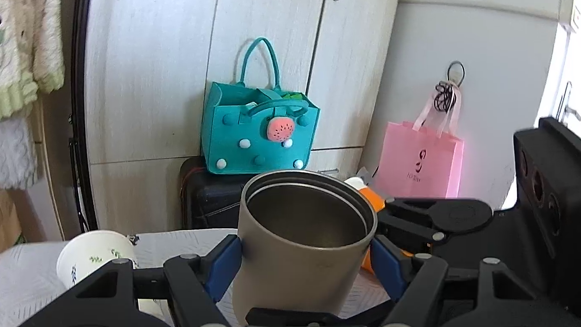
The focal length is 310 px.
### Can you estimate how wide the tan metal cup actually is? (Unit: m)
0.055

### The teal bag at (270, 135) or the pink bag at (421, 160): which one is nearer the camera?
teal bag

